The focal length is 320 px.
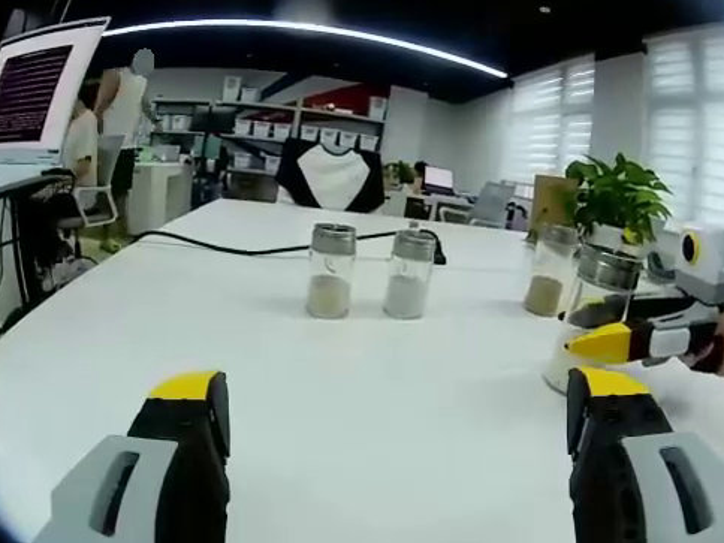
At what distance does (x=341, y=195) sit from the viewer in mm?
1254

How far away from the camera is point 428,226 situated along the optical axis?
3.240ft

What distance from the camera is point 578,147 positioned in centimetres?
239.4

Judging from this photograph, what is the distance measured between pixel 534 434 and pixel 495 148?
444.1 cm

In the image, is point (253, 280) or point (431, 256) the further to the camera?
point (253, 280)

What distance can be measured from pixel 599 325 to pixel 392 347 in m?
0.175

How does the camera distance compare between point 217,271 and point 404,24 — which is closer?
point 217,271

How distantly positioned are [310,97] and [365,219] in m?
4.327

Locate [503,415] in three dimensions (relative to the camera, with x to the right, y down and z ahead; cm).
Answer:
(9.5, 10.4, 19.0)

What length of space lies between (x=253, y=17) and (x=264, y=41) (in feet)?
3.014

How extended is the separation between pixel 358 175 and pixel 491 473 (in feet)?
4.146

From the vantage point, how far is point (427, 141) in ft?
15.479

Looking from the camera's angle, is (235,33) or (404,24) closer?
(404,24)

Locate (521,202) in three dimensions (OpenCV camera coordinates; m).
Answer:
(1.802, -0.760, 3.197)

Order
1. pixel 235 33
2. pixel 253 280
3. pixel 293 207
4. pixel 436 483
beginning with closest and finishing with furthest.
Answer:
pixel 436 483 < pixel 253 280 < pixel 293 207 < pixel 235 33

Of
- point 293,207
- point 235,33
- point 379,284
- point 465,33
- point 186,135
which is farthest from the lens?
point 186,135

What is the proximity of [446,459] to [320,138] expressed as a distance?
192.20 inches

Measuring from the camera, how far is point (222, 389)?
0.106 metres

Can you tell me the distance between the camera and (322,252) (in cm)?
29.4

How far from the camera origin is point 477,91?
4.171 meters

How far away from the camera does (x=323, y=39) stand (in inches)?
139.03

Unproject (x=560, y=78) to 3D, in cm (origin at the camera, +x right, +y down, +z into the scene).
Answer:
(217.9, -213.1, 251.8)

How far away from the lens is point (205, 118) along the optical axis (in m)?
2.979
